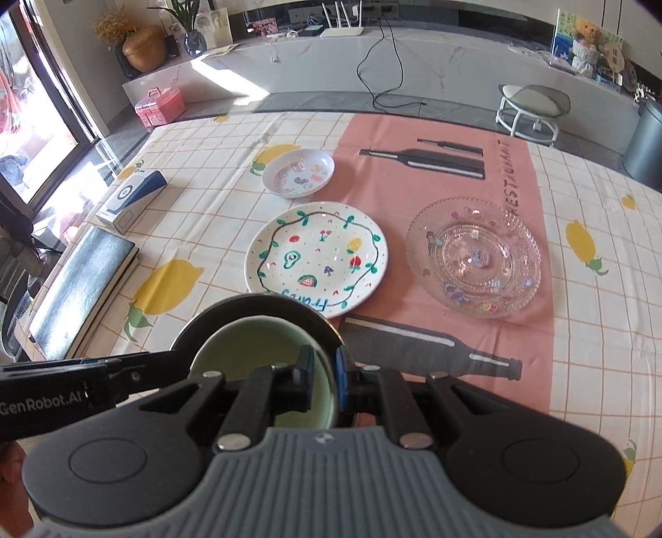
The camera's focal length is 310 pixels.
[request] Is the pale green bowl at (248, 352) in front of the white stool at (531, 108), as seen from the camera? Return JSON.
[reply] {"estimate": true}
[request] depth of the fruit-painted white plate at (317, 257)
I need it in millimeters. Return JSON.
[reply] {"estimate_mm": 314}
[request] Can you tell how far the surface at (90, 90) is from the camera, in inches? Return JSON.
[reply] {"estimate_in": 56.0}
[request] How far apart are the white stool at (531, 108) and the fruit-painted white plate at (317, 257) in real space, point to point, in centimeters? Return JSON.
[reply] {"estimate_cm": 110.1}
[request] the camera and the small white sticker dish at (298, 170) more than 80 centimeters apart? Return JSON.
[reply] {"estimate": false}
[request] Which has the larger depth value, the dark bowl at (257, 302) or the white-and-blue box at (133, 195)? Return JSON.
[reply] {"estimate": "white-and-blue box"}
